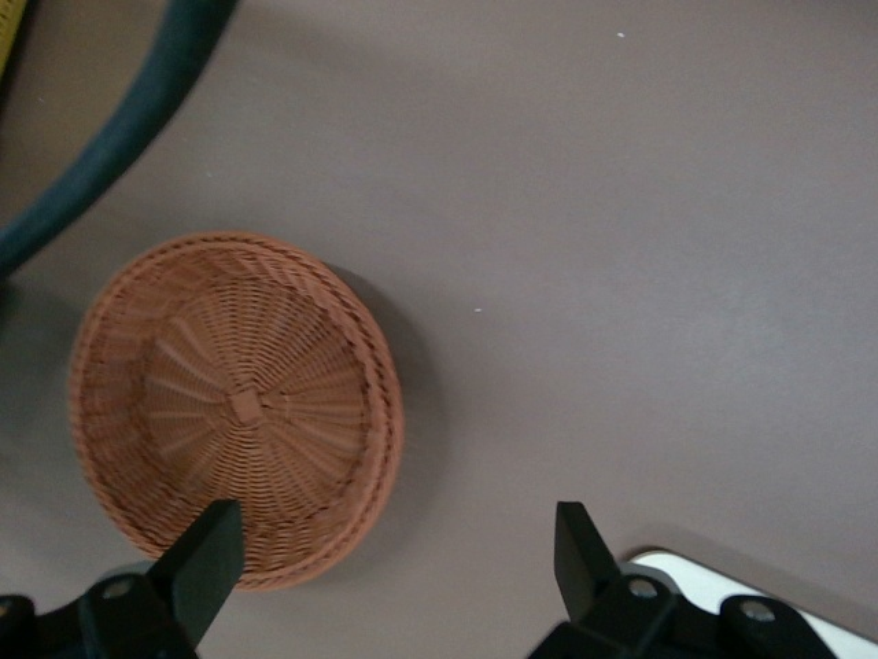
From the end effector fingertips to the reddish-brown wicker basket at (233, 376) it is 34 cm.
